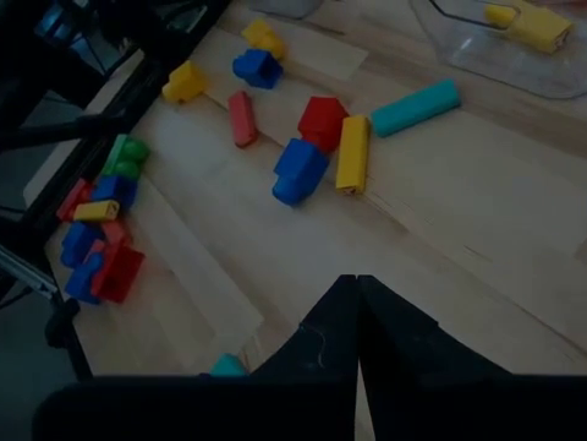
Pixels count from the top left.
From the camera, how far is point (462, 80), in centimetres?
About 34.2 centimetres
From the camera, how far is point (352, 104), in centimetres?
About 40.1 centimetres
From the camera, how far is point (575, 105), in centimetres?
About 28.1 centimetres
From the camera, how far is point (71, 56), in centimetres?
About 88.3 centimetres
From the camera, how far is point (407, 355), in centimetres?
About 6.2 centimetres
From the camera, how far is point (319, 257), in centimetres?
About 35.4 centimetres
